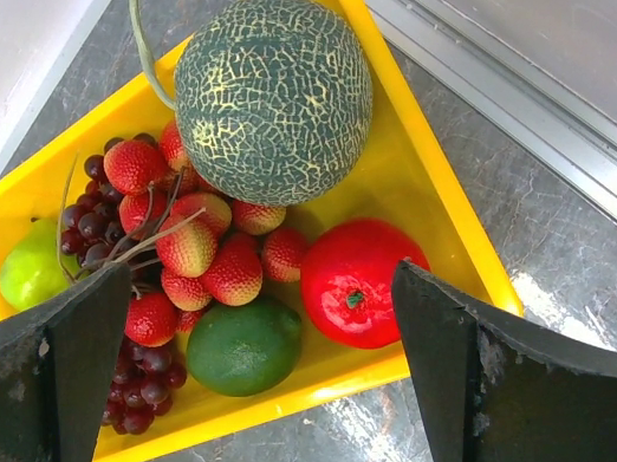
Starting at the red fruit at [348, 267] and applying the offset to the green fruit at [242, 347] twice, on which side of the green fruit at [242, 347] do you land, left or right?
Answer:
Left.
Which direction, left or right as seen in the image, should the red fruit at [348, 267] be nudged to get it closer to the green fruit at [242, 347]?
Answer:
Left.
